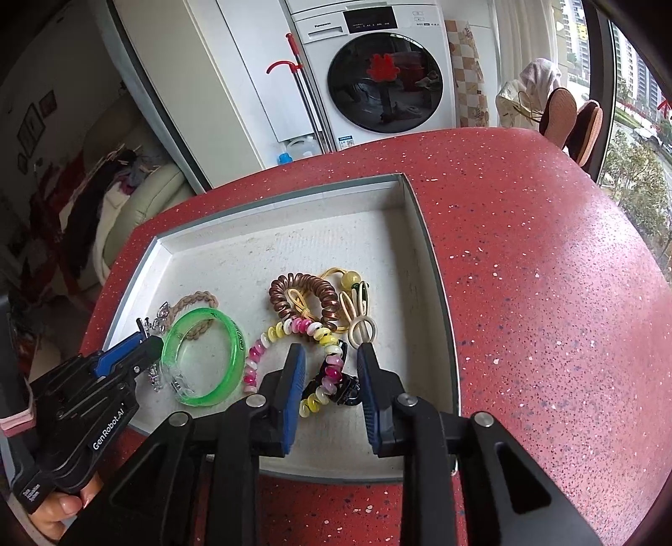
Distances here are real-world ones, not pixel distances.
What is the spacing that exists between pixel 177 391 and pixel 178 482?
129 millimetres

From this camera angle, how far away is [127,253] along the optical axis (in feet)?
1.177

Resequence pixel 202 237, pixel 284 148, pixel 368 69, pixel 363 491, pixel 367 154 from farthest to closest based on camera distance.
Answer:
pixel 284 148, pixel 368 69, pixel 367 154, pixel 202 237, pixel 363 491

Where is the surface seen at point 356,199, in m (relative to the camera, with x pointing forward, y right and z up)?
(0.217, 0.024, 0.077)

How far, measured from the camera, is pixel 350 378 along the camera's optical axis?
12.6 centimetres

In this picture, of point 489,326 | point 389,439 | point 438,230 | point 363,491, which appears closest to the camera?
point 389,439

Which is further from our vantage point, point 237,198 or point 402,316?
point 237,198

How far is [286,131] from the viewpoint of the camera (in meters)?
1.072

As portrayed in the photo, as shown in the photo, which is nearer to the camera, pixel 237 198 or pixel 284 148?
pixel 237 198

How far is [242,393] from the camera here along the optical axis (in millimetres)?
156

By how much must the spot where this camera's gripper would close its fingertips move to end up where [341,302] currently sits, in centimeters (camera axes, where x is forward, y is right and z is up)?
(3.1, 0.7, 2.7)

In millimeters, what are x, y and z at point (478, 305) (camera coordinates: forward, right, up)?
(152, 100, -12)

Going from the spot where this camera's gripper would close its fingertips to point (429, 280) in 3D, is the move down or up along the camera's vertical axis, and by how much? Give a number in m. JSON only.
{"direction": "up", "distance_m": 0.040}

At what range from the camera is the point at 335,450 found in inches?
4.86

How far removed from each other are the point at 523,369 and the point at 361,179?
0.186m

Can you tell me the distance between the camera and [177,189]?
906 millimetres

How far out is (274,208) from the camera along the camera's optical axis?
0.760 feet

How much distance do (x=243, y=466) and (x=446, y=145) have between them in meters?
0.363

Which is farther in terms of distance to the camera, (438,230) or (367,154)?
(367,154)

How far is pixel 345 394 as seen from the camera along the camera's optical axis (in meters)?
0.125

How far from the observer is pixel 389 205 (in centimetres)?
21.8

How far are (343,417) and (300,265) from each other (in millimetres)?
123

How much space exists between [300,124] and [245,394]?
1222 mm

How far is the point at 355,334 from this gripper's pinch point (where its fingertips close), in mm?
26

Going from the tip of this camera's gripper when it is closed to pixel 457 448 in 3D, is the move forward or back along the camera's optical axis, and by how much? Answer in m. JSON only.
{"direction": "back", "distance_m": 0.067}

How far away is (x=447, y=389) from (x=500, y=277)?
101 millimetres

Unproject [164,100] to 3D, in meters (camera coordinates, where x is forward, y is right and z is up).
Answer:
(0.619, -0.609, 0.689)
